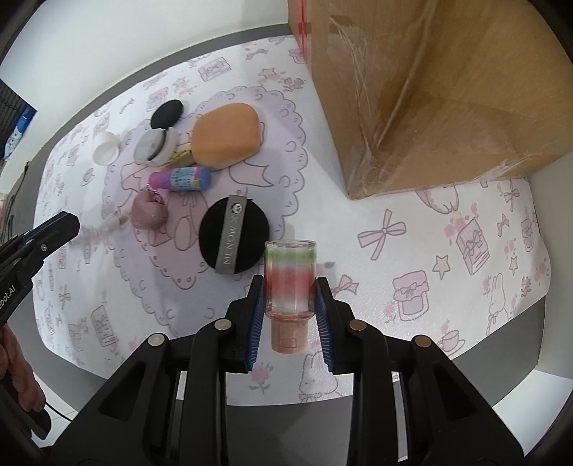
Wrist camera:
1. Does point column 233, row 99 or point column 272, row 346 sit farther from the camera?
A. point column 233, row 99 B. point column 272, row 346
A.
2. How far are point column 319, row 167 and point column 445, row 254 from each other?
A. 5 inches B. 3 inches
A.
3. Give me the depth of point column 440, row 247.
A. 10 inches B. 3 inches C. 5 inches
C.
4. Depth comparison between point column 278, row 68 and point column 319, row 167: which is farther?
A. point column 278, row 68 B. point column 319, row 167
A.
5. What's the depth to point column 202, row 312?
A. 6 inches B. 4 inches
A.
